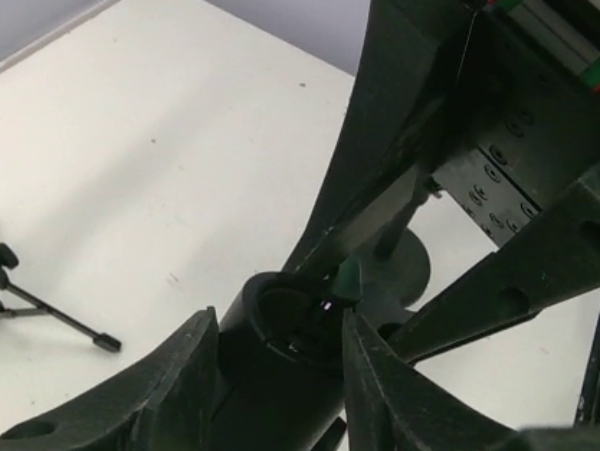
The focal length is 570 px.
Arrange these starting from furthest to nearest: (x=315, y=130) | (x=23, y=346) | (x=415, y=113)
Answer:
1. (x=315, y=130)
2. (x=23, y=346)
3. (x=415, y=113)

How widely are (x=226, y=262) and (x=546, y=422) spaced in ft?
1.096

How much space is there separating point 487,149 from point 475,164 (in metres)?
0.013

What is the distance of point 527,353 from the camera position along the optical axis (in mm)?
548

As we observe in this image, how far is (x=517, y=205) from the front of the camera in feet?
0.536

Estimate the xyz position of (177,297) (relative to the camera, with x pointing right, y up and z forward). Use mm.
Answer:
(-112, -66, 513)

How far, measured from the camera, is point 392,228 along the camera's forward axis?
21.13 inches

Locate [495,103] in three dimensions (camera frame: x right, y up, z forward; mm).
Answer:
(47, 29, 137)

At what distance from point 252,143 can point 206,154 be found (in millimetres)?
57

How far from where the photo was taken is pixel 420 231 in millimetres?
618

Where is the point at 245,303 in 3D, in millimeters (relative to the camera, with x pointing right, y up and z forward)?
(-15, -21, 151)

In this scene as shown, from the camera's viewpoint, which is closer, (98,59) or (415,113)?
(415,113)

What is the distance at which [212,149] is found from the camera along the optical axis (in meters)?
0.634

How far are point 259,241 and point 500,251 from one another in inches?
17.44

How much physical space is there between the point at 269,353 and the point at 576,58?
3.71 inches

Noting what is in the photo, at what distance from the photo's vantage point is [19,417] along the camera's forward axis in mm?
424

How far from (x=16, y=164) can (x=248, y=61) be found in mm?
317

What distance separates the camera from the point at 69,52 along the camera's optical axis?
687 millimetres

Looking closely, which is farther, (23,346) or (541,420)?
(541,420)

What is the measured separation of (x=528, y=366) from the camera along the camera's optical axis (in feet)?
1.768

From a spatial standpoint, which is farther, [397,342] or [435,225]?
[435,225]

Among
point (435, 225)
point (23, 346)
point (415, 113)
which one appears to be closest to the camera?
point (415, 113)

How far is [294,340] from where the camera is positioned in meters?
0.184
